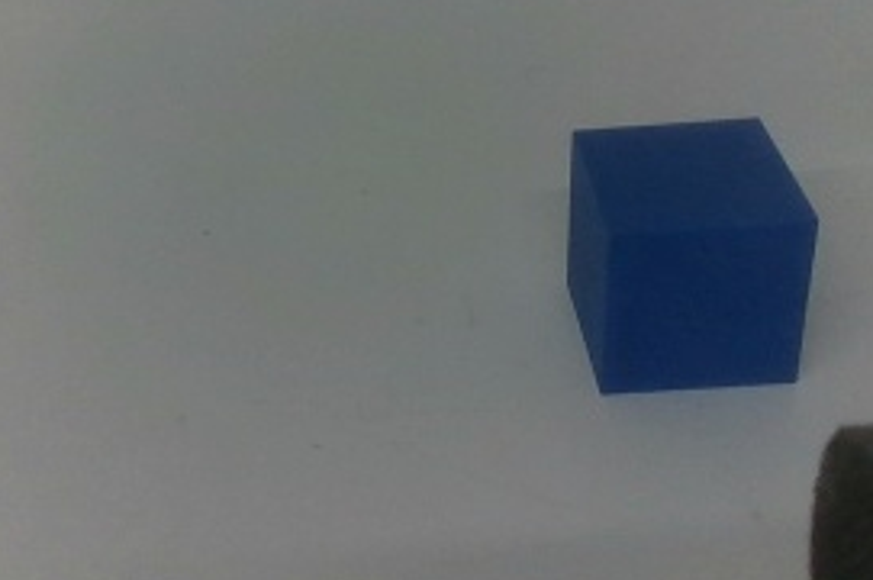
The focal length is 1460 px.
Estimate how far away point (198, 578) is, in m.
0.33
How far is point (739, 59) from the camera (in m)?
0.52
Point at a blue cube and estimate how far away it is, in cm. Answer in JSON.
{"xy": [694, 223], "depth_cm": 34.8}
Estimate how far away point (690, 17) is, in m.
0.55
